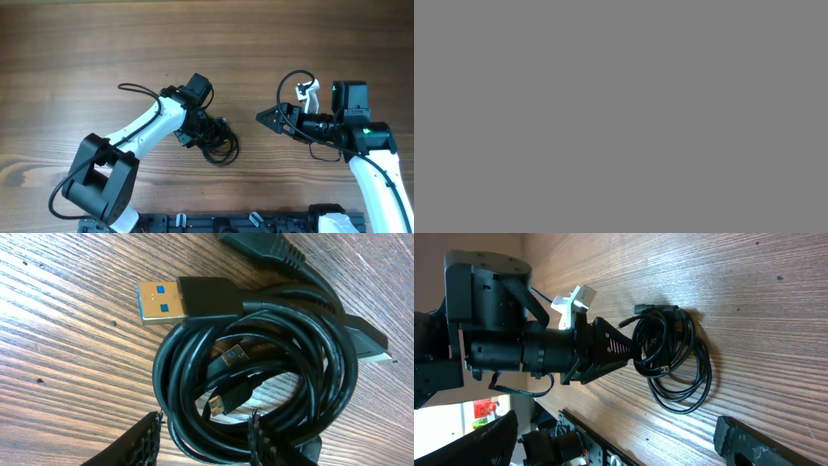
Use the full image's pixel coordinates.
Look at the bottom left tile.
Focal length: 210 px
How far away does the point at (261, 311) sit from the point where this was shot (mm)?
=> 79 millimeters
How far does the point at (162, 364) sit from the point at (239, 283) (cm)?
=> 5 centimeters
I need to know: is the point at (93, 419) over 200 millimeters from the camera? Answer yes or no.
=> no
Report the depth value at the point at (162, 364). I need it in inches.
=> 4 inches
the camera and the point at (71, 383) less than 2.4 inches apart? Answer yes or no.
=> no
